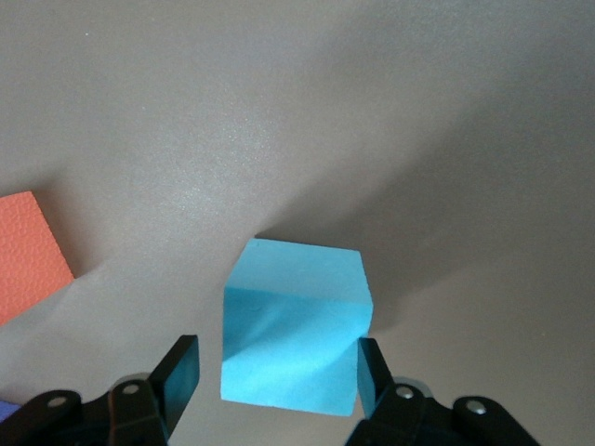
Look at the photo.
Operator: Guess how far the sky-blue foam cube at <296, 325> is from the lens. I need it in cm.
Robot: 14.8 cm
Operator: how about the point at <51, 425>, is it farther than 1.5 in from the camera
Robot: yes
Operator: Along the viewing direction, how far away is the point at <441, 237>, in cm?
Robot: 19.2 cm
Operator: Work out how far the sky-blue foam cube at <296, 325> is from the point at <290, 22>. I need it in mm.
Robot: 139 mm
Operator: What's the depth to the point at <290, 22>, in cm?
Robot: 16.9 cm
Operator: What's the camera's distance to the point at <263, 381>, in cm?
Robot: 15.7 cm
